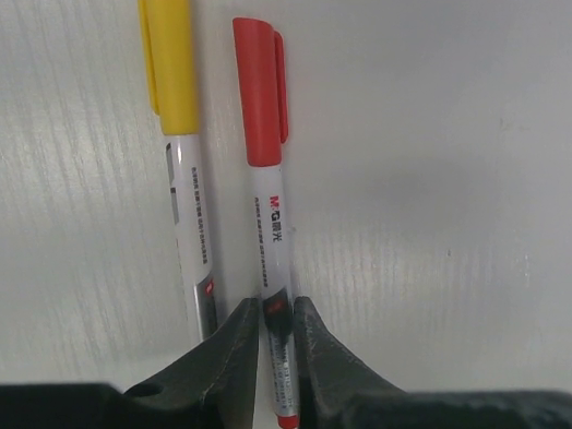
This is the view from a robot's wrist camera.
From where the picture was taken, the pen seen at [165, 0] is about 11.3 cm away.
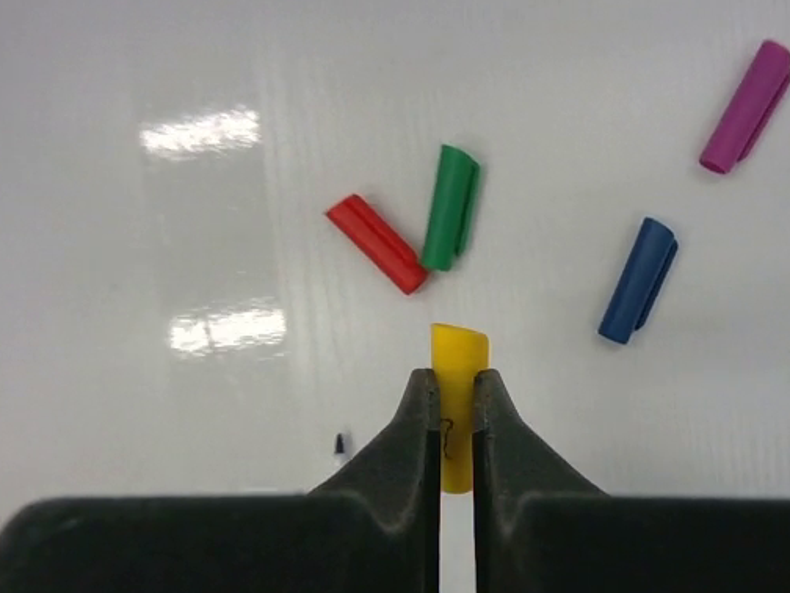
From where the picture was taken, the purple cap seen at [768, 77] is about 19.3 cm away.
